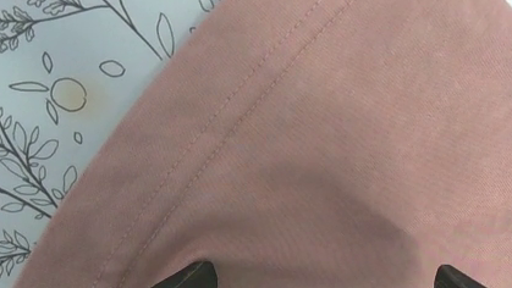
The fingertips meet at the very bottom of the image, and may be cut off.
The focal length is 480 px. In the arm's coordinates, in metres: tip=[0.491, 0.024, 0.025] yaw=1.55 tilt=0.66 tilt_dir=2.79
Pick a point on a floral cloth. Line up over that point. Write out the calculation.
Floral cloth: at (67, 11)
Spot straight below the gripper: (317, 268)
Gap right in the picture ≈ -0.066 m
Gap up in the picture ≈ 0.076 m
Picture right, in the arm's axes = (cos(yaw), sin(yaw)) = (cos(1.55), sin(1.55)) = (0.021, 1.000)
Picture up, in the arm's axes = (-sin(yaw), cos(yaw)) = (-1.000, 0.021)
Move = gap right * picture right + gap up * picture up = -0.066 * (0.021, 1.000) + 0.076 * (-1.000, 0.021) = (-0.077, -0.064) m
New position = tip + move = (0.491, 0.024) + (-0.077, -0.064) = (0.414, -0.040) m
Length of the move = sqrt((-0.077)^2 + (-0.064)^2) = 0.100 m
Lined up before moving (within 0.02 m)? 0.100 >= 0.02, so no
